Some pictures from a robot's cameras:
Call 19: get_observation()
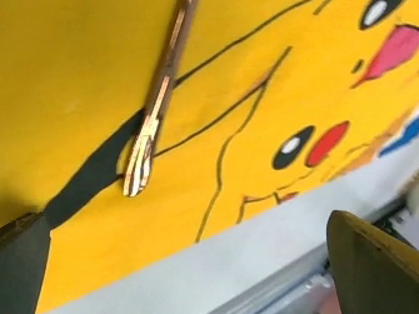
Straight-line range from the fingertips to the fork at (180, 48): 52 millimetres.
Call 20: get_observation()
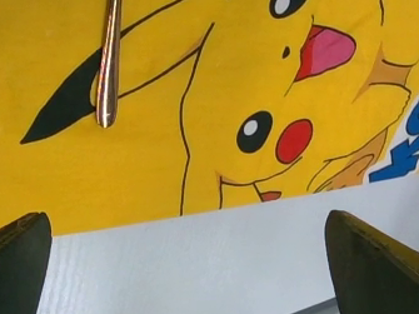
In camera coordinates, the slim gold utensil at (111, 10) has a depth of 221 millimetres.
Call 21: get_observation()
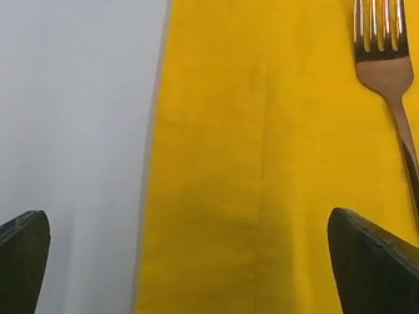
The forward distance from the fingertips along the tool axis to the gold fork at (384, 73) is 81 millimetres.
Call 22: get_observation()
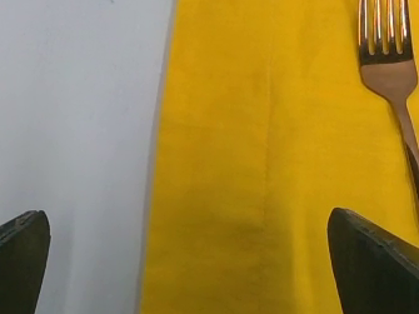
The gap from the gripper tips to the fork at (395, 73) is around 121 millimetres.
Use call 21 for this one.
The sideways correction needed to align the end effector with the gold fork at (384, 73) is 84 millimetres right.
